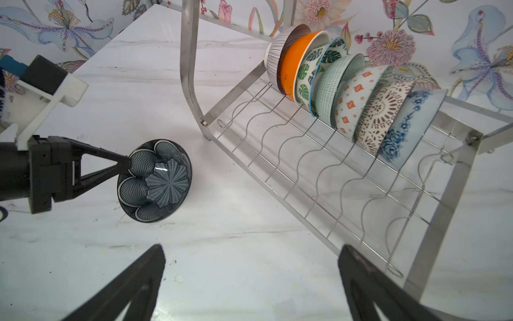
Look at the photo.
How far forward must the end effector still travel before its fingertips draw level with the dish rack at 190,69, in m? ~0.195 metres
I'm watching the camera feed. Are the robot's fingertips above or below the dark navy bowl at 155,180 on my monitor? below
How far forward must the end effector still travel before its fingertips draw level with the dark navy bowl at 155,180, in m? ~0.186 metres
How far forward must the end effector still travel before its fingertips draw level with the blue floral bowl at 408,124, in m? ~0.156 metres
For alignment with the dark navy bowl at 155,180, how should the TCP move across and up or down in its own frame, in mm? left 153 millimetres and down 85 millimetres
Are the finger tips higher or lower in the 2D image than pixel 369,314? higher
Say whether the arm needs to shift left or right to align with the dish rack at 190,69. left
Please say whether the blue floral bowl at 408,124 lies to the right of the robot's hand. yep
